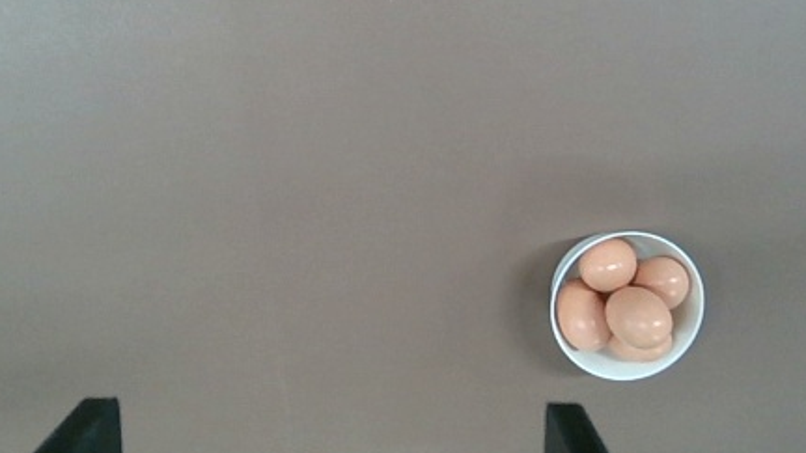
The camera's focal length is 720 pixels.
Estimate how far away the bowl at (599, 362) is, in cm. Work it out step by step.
Real size ≈ 11.5 cm
Edges: (627, 232), (627, 379)
Apparent size = 379 − 232 = 147 px
Depth = focal length × real size ÷ apparent size = 720 × 11.5 ÷ 147 = 56.3 cm
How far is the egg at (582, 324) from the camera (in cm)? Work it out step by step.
Real size ≈ 5.5 cm
Edges: (573, 279), (588, 350)
Apparent size = √((588 − 573)² + (350 − 279)²) = 73 px
Depth = focal length × real size ÷ apparent size = 720 × 5.5 ÷ 73 = 54.2 cm
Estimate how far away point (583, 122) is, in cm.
57.6
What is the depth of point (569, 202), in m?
0.585
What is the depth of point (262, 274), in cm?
58.9
